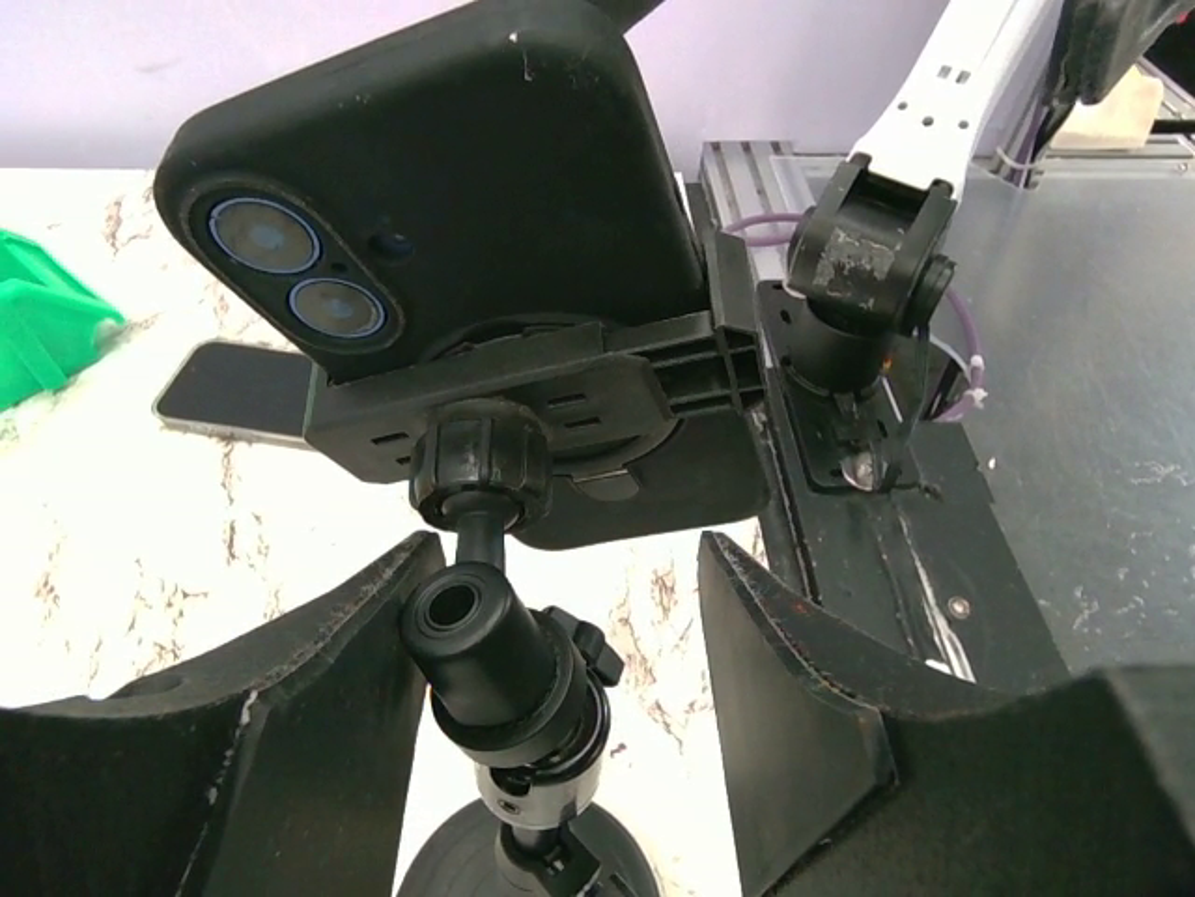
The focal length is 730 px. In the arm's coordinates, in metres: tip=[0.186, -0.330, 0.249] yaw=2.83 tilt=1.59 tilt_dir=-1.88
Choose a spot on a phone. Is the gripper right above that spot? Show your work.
Phone: at (234, 391)
Going straight down, the gripper lands at: (570, 550)
Error right in the image ≈ -0.232 m
Error up in the image ≈ 0.256 m
Image right, in the arm's axes = (cos(yaw), sin(yaw)) = (cos(2.83), sin(2.83)) = (-0.952, 0.307)
Image up, in the arm's axes = (-sin(yaw), cos(yaw)) = (-0.307, -0.952)
Move = error right · image right + error up · image up = -0.232 · (-0.952, 0.307) + 0.256 · (-0.307, -0.952) = (0.142, -0.315) m
Goal = tip + move = (0.186, -0.330) + (0.142, -0.315) = (0.328, -0.645) m
Distance to move = √(0.142² + (-0.315)²) = 0.346 m
Lined up (within 0.02 m)? 0.346 ≥ 0.02, so no
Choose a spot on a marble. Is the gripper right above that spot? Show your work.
Marble: at (155, 542)
Going straight down, the gripper lands at: (570, 550)
Error right in the image ≈ -0.245 m
Error up in the image ≈ 0.149 m
Image right, in the arm's axes = (cos(yaw), sin(yaw)) = (cos(2.83), sin(2.83)) = (-0.952, 0.307)
Image up, in the arm's axes = (-sin(yaw), cos(yaw)) = (-0.307, -0.952)
Move = error right · image right + error up · image up = -0.245 · (-0.952, 0.307) + 0.149 · (-0.307, -0.952) = (0.187, -0.217) m
Goal = tip + move = (0.186, -0.330) + (0.187, -0.217) = (0.373, -0.547) m
Distance to move = √(0.187² + (-0.217)²) = 0.286 m
Lined up (within 0.02 m)? 0.286 ≥ 0.02, so no
